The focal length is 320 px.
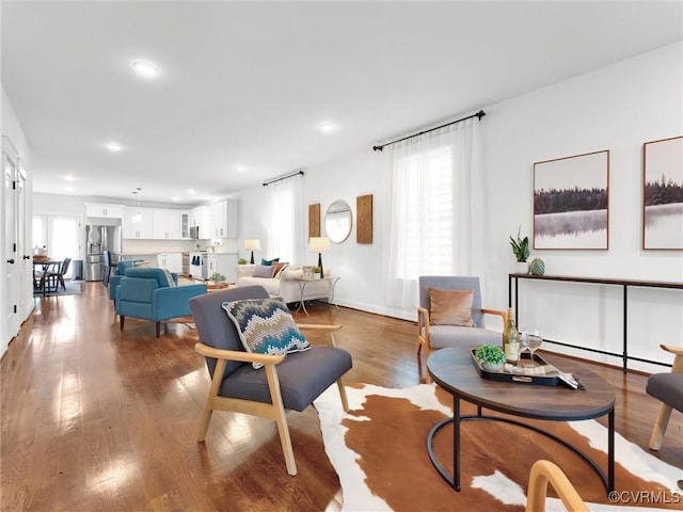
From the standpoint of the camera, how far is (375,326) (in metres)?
4.49

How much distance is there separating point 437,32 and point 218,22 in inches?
64.2

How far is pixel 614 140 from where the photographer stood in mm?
2965

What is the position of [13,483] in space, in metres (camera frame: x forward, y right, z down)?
(1.53, -1.55, 1.08)

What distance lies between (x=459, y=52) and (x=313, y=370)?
2784 mm

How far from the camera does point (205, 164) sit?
20.7 ft

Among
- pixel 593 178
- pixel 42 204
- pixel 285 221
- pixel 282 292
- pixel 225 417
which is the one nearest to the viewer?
pixel 225 417

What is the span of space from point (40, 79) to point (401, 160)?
13.6 feet

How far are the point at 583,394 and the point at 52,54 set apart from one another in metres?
4.41

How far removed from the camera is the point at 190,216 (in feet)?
36.6

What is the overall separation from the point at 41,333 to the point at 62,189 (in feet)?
21.7

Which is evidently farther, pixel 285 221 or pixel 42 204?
pixel 42 204

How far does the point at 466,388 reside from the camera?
153 cm

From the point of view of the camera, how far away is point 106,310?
5.57 m

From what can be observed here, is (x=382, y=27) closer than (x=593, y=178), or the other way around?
(x=382, y=27)

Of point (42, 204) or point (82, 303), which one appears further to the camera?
point (42, 204)

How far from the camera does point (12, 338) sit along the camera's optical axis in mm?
3727

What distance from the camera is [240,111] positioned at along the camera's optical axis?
388cm

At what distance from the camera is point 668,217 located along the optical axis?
2.70m

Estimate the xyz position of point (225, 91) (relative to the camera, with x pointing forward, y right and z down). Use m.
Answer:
(3.37, -1.21, -1.72)

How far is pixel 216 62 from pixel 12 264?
3.39 meters

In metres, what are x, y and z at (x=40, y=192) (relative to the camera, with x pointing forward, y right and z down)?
(9.09, -8.48, -1.79)

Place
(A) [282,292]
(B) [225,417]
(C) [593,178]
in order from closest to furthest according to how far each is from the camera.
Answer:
(B) [225,417] → (C) [593,178] → (A) [282,292]
